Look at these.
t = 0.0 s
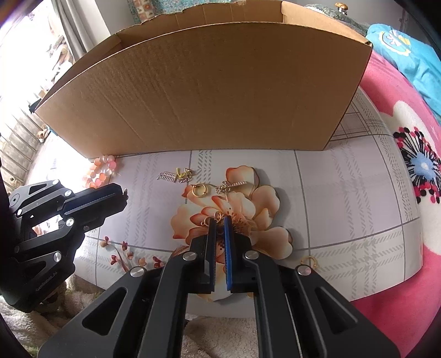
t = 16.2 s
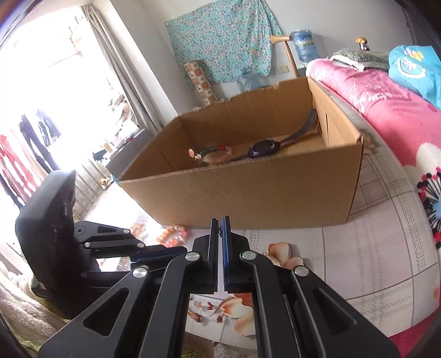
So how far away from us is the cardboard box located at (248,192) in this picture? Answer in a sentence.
The depth of the cardboard box located at (248,192) is 15.0 cm.

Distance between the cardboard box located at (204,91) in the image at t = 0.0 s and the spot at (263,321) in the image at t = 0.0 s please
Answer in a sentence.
A string stretched from the cardboard box located at (204,91) in the image at t = 0.0 s to the spot at (263,321) in the image at t = 0.0 s would measure 11.8 cm.

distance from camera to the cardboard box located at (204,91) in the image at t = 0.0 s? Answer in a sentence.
The z-distance from the camera to the cardboard box located at (204,91) in the image at t = 0.0 s is 9.2 cm.

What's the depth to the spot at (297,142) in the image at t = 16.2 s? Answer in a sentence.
The distance from the camera to the spot at (297,142) in the image at t = 16.2 s is 28.3 cm.

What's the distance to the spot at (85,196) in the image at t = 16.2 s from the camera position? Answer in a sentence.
The photo places the spot at (85,196) in the image at t = 16.2 s at a depth of 185.6 cm.

